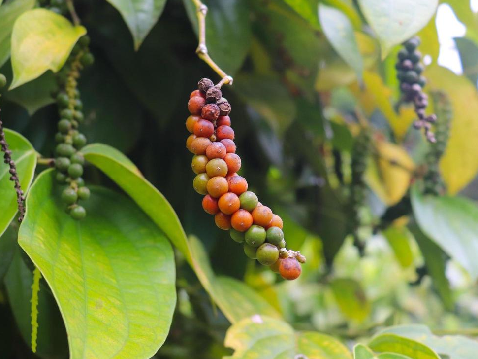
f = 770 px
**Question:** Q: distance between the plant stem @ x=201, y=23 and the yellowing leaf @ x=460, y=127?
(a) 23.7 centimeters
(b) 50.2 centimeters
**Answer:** (a)

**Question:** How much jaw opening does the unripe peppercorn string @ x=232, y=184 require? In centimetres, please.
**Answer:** 1.7 centimeters

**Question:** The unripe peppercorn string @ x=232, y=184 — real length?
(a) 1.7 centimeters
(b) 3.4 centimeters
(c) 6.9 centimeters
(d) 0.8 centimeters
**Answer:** (c)

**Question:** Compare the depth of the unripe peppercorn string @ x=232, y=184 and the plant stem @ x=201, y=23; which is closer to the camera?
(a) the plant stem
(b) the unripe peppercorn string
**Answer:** (b)

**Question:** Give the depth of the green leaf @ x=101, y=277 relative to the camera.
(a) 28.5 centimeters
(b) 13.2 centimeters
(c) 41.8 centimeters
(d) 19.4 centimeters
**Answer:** (a)

